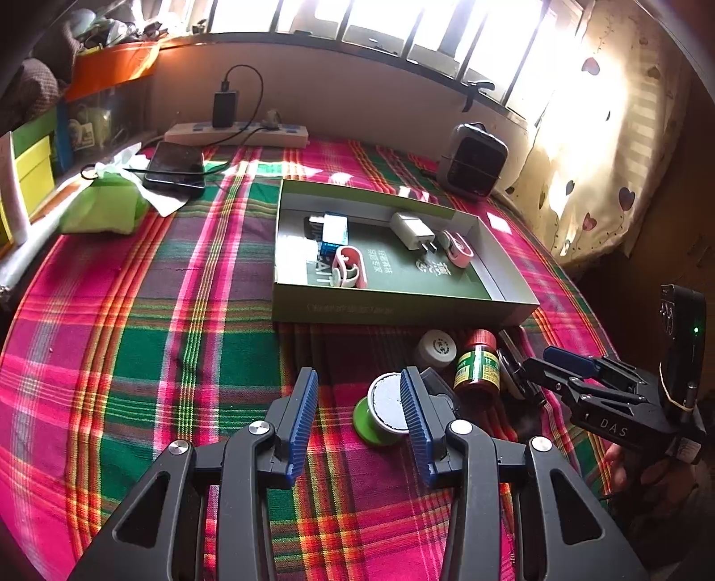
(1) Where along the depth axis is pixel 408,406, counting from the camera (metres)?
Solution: roughly 0.099 m
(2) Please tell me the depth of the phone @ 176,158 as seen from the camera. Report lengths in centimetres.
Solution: roughly 26.0 cm
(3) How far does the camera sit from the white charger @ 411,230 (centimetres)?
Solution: roughly 26.7 cm
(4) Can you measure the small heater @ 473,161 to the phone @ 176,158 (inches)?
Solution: roughly 18.3 in
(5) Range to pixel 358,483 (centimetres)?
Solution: roughly 12.5 cm
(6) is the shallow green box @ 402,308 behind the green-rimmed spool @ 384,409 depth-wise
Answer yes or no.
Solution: yes
